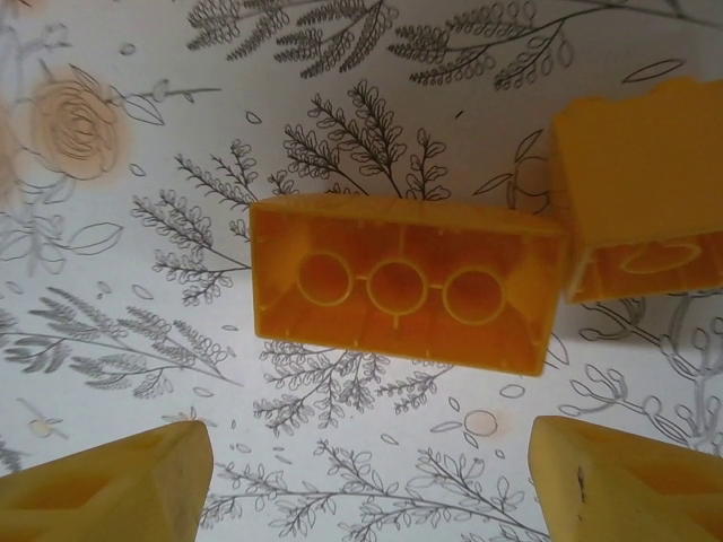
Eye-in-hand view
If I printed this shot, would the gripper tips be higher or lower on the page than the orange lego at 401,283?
lower
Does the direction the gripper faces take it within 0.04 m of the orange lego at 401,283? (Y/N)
Y
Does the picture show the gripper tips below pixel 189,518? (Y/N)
N
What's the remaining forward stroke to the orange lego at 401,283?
roughly 1.7 cm
